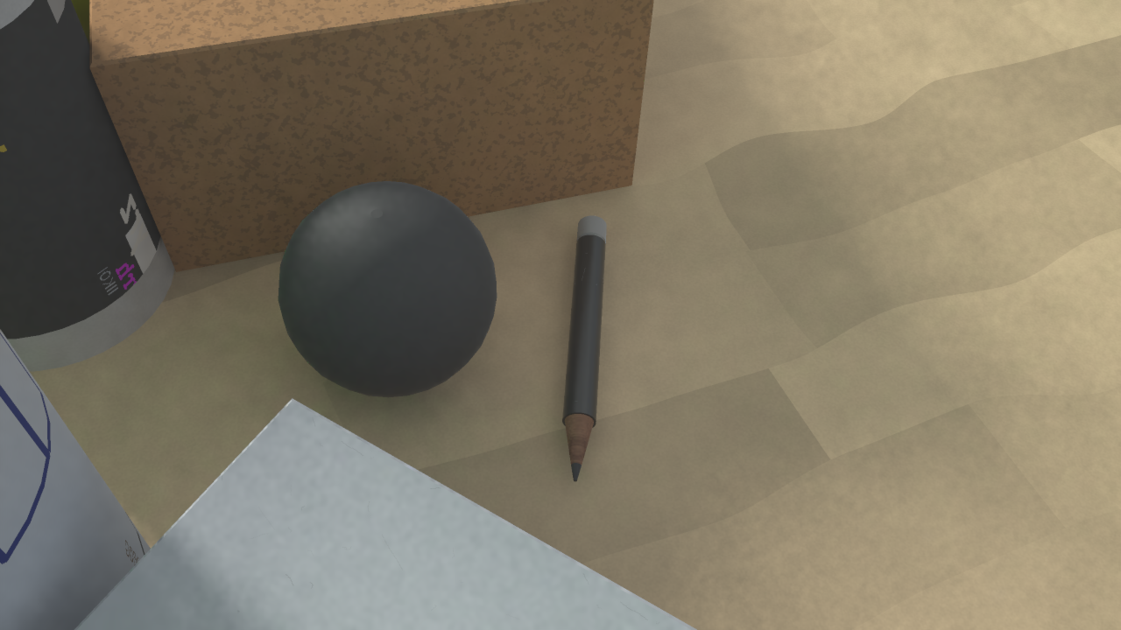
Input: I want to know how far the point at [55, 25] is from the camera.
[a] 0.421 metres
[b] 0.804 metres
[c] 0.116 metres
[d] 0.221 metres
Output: d
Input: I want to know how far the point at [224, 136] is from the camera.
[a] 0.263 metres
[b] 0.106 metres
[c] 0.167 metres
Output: a
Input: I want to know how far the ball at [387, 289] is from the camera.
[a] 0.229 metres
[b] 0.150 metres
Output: a
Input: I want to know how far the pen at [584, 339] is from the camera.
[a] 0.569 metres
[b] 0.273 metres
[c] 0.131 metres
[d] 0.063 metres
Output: b
